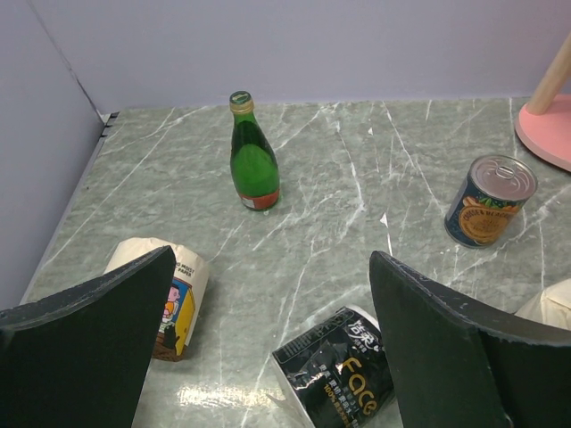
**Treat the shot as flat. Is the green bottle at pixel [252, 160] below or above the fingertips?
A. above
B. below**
A.

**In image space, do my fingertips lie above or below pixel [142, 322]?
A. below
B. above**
B.

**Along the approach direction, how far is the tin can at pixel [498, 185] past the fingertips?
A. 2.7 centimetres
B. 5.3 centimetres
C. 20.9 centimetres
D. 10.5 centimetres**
C.

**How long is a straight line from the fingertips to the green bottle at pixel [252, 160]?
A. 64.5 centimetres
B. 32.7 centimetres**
B.

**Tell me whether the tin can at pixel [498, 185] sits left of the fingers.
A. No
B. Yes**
A.

